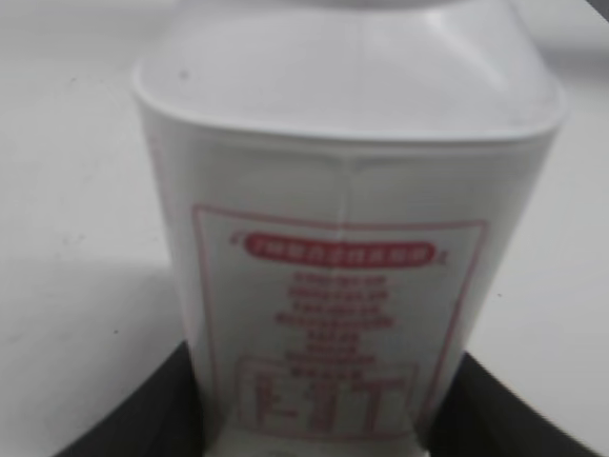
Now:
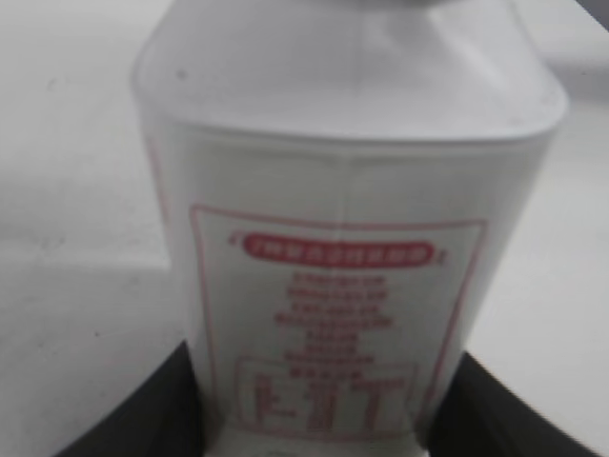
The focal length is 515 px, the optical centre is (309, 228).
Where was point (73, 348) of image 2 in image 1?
[92, 344]
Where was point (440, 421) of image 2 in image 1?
on the gripper
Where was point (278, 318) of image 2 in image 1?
moved
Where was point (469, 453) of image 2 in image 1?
on the gripper
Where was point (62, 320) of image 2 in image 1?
[82, 316]
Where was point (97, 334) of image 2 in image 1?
[116, 331]
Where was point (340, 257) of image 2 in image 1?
moved
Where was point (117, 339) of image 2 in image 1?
[135, 337]
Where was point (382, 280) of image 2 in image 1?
moved
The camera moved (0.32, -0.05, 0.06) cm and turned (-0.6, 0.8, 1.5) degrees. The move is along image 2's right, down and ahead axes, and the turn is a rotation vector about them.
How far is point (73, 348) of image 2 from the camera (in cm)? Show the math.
In image 1: (92, 344)
Lens distortion: small
Corrected for the turn = (92, 344) rotated by (0.6, -0.8, -1.5) degrees = (87, 345)
Parallax in x = 87 - 73 = 14 px
Pixels from centre = 87 - 309 = -222 px
Depth = (focal length * move right - pixels from centre * move ahead) / parallax = (515 * 0.32 - (-222) * 0.06) / 14 = (164.8 - (-13.32)) / 14 = 178.12 / 14 = 12.7 cm
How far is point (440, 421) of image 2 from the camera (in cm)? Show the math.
In image 1: it moves with the camera, so can't triangulate
Depth by eye ~ 9.4 cm
